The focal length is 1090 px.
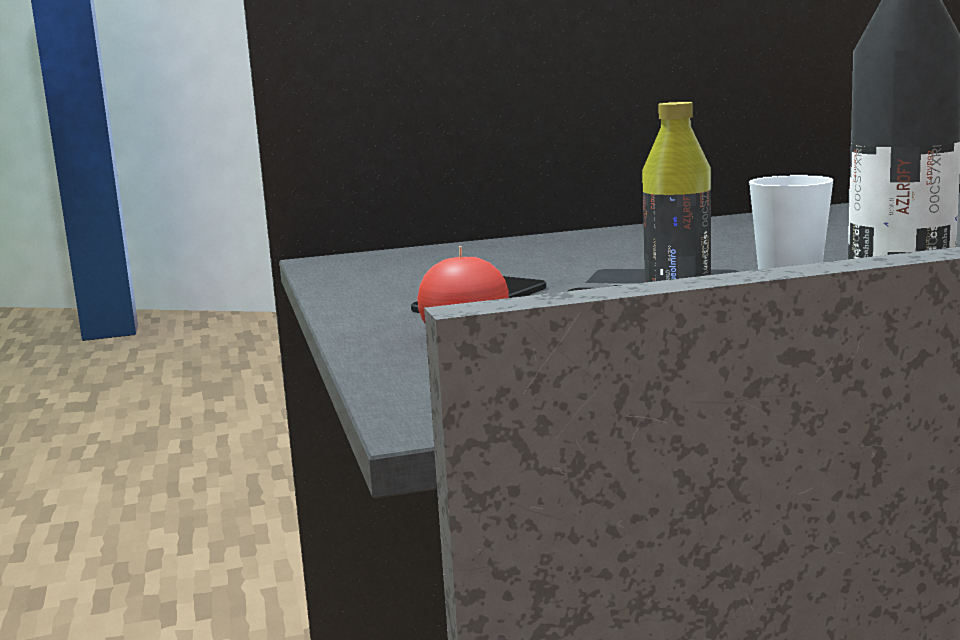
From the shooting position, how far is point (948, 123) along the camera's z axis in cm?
89.3

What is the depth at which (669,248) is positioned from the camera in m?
0.99

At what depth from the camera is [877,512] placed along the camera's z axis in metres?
0.45

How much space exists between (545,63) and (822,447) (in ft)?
3.58

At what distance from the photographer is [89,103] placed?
3916 millimetres

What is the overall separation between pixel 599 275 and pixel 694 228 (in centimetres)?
20.7

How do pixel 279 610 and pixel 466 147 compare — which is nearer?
pixel 466 147

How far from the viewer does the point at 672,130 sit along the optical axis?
3.216 ft

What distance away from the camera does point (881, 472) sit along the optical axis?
1.467 feet

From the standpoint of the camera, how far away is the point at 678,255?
0.99 m

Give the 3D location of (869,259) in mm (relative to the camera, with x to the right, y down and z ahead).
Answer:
(157, -24, 442)

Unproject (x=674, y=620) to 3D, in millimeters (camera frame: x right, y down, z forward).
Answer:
(78, 120, 438)

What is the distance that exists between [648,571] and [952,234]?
61.9cm

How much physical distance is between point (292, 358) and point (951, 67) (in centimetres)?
89.1

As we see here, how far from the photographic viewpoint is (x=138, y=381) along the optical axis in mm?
3527

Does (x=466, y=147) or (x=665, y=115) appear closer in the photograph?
(x=665, y=115)

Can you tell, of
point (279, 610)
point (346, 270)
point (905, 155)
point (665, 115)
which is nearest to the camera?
point (905, 155)
